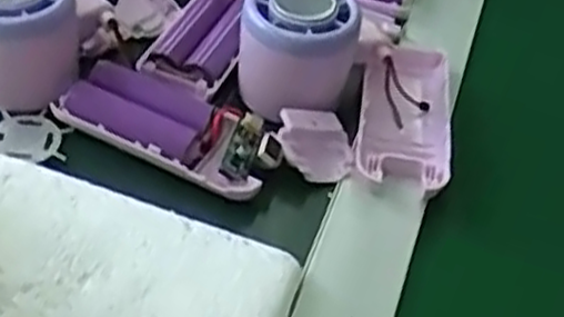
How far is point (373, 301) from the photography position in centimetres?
34.3

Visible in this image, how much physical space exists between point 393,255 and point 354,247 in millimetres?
17

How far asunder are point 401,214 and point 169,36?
165 mm

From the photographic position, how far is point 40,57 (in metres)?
0.398

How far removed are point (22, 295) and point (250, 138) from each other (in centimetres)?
12.1

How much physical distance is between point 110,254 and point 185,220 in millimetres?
35

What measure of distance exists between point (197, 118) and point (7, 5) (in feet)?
0.318

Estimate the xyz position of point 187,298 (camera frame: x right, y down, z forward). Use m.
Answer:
(-0.036, 0.054, 0.324)

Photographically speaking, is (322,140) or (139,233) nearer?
(139,233)

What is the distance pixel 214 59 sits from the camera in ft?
1.413

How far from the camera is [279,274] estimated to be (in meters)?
0.340

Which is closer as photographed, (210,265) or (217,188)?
(210,265)

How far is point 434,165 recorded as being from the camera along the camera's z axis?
39.0 centimetres

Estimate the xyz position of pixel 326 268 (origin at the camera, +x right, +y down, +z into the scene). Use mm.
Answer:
(19, 47, 361)

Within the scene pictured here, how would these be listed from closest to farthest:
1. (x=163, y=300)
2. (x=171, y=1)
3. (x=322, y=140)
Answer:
(x=163, y=300)
(x=322, y=140)
(x=171, y=1)

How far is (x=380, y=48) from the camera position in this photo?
1.375 ft

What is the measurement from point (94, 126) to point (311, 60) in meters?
0.102

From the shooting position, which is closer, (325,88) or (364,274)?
(364,274)

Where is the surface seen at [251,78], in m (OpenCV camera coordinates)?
(-0.015, -0.039, 0.416)

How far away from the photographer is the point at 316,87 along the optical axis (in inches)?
15.41

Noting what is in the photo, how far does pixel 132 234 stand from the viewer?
13.53 inches

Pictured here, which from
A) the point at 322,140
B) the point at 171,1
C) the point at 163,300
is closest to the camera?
the point at 163,300

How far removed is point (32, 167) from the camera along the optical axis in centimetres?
36.1
